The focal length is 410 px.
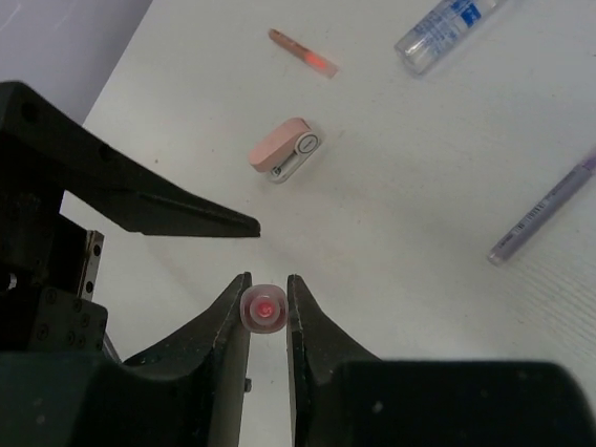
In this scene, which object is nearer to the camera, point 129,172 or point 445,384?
point 445,384

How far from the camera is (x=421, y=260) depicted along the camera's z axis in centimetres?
31.5

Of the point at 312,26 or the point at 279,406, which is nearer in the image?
the point at 279,406

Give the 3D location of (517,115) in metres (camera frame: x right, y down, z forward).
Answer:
(0.161, -0.079, 0.306)

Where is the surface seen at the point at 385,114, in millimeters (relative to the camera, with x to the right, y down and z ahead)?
(77, -96, 369)

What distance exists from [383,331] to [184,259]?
0.816 ft

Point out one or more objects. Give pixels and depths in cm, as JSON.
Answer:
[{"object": "short orange stick", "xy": [301, 52], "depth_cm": 44.3}, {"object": "eraser", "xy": [284, 149], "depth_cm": 38.5}, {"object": "blue-capped bottle", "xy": [452, 15], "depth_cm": 33.6}, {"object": "pink pen", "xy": [264, 309], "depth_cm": 11.7}]

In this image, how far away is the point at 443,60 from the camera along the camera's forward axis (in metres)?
0.352

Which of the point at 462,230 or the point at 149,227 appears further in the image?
the point at 462,230

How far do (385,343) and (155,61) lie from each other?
1.757 feet

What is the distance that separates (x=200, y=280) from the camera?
1.440 feet

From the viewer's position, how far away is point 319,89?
420mm

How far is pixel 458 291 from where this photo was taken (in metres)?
0.294

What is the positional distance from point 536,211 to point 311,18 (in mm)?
317

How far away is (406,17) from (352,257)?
0.229 m

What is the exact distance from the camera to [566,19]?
0.307 meters

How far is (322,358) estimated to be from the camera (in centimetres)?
7.6

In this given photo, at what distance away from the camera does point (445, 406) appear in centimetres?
3.2
